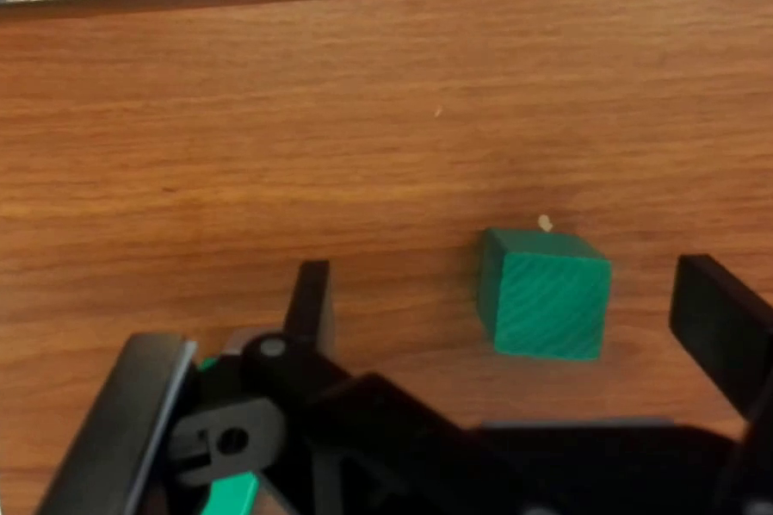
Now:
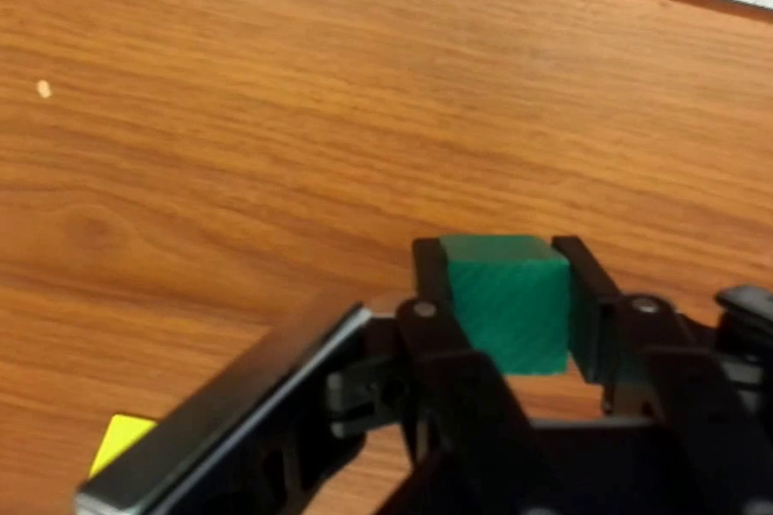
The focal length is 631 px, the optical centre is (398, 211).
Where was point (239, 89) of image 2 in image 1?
[753, 164]
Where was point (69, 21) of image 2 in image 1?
[561, 146]
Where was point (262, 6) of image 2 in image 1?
[764, 70]
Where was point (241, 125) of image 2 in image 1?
[760, 201]
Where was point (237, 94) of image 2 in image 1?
[751, 170]
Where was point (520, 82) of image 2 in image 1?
out of view
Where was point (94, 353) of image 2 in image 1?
hidden
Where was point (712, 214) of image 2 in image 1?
out of view
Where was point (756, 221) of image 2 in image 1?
out of view
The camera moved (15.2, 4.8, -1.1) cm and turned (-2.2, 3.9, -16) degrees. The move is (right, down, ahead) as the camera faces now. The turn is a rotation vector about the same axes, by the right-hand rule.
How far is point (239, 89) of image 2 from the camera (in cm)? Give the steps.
Same point in image 1: (753, 164)
Lens distortion: small
Without the rotation = (753, 164) rotated by (2.2, -3.9, 16) degrees = (702, 233)
Shift in x = 702 - 239 = 463 px
Pixels from centre = 702 - 398 = 304 px
Depth = (focal length * move right - pixels from centre * move ahead) / shift = (631 * 15.2 - 304 * (-1.1)) / 463 = (9591.2 - (-334.4)) / 463 = 9925.6 / 463 = 21.4 cm
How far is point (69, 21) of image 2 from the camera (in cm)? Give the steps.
Same point in image 1: (561, 146)
Lens distortion: small
Without the rotation = (561, 146) rotated by (2.2, -3.9, 16) degrees = (532, 164)
Shift in x = 532 - 69 = 463 px
Pixels from centre = 532 - 398 = 134 px
Depth = (focal length * move right - pixels from centre * move ahead) / shift = (631 * 15.2 - 134 * (-1.1)) / 463 = (9591.2 - (-147.4)) / 463 = 9738.6 / 463 = 21.0 cm
